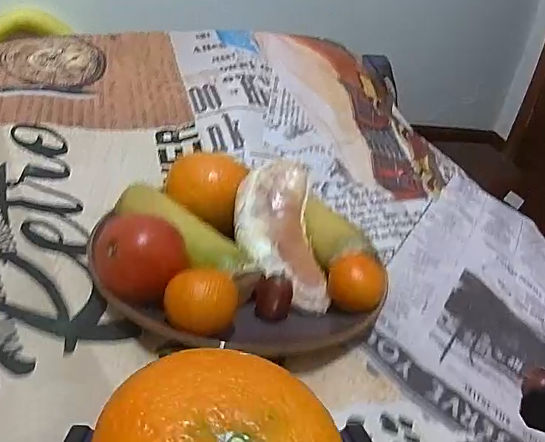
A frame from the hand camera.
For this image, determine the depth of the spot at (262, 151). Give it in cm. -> 43.3 centimetres
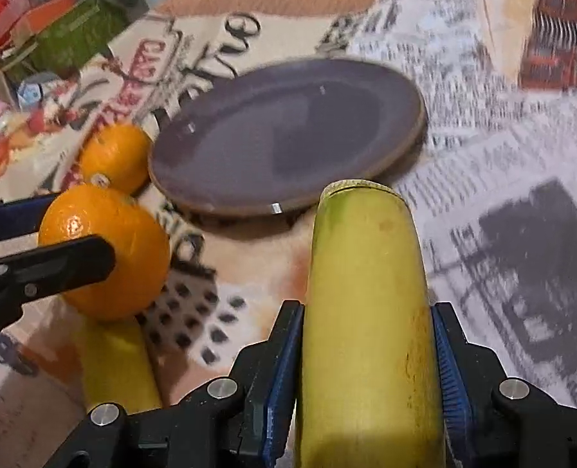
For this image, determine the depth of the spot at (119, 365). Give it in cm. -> 17.1 centimetres
